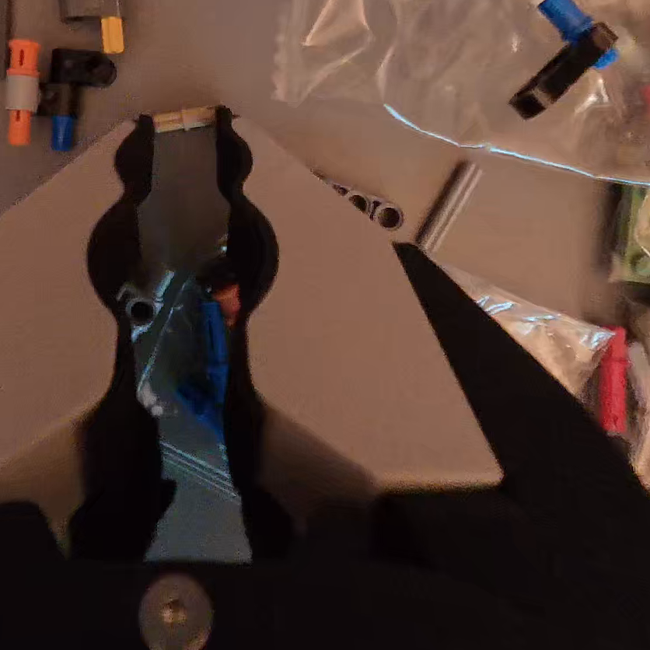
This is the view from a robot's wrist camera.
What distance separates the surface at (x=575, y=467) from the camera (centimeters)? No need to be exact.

8 cm

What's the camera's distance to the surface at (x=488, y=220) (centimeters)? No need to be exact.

16 cm

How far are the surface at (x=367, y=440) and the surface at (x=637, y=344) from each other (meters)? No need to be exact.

0.11 m

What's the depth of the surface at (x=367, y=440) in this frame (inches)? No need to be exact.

3 in

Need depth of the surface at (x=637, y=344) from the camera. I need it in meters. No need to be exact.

0.17 m

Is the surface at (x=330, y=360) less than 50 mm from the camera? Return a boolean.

false

